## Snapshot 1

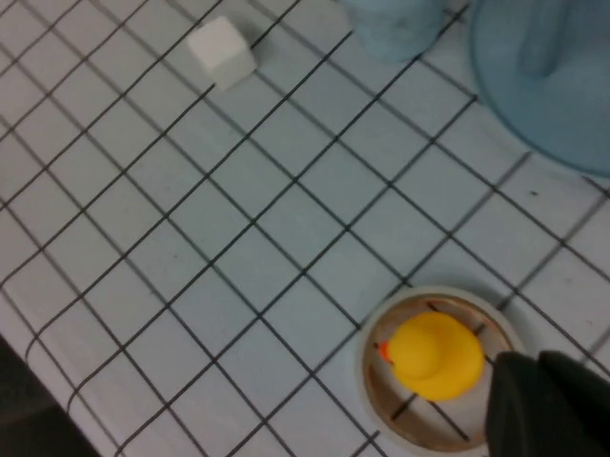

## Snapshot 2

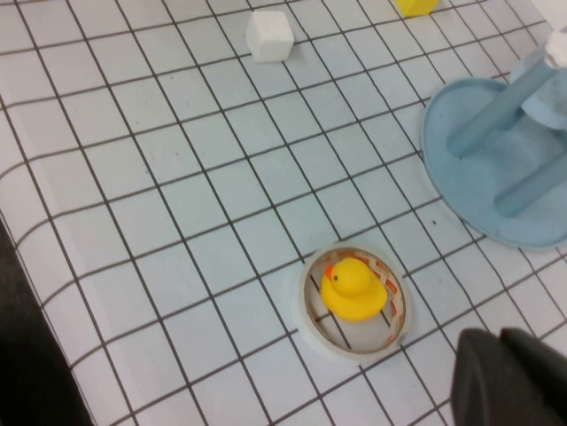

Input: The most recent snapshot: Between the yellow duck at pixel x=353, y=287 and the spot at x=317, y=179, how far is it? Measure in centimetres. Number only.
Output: 10.2
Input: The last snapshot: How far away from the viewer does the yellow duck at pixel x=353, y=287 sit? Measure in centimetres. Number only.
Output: 36.6
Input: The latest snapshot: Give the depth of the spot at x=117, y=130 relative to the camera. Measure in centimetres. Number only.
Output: 39.7
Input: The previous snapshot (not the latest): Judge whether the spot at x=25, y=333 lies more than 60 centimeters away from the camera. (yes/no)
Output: no
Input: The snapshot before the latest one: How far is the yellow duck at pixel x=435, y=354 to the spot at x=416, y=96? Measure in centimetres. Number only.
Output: 17.1
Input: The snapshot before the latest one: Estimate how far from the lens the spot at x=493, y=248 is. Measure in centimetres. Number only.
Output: 35.3
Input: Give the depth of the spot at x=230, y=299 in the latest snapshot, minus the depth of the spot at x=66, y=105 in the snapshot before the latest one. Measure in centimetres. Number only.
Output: -7.7
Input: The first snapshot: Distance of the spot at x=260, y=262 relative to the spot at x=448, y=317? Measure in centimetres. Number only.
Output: 12.3
